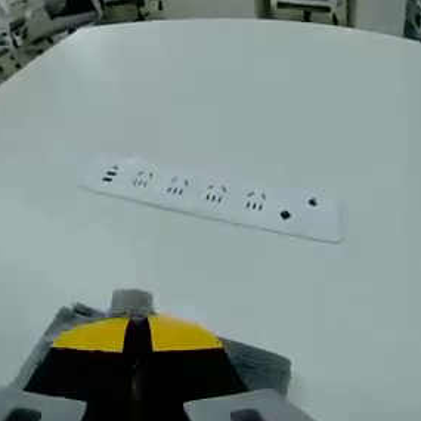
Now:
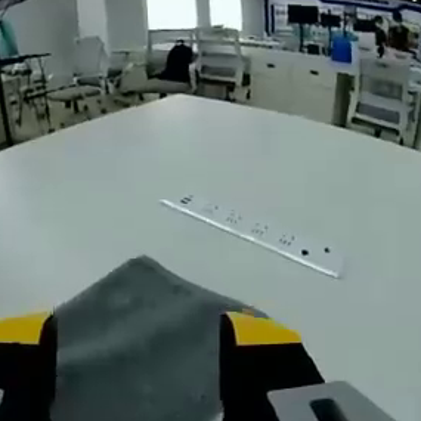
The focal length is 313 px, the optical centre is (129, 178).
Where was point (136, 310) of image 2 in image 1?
hidden
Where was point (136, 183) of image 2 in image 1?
[47, 169]
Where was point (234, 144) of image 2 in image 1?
[154, 74]
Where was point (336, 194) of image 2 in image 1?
[298, 111]
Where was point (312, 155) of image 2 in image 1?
[253, 64]
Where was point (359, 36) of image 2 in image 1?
out of view
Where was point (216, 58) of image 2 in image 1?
out of view
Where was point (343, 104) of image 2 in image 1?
out of view
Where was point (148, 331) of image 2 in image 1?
hidden
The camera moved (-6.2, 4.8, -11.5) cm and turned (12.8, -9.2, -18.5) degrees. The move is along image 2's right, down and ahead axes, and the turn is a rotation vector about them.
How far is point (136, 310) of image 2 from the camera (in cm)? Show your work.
Same point in image 1: hidden, so can't triangulate
Depth by eye ≈ 29.5 cm
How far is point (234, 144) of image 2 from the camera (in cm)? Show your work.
Same point in image 1: (154, 74)
Lens distortion: too large to triangulate
Depth by eye ≈ 67.0 cm
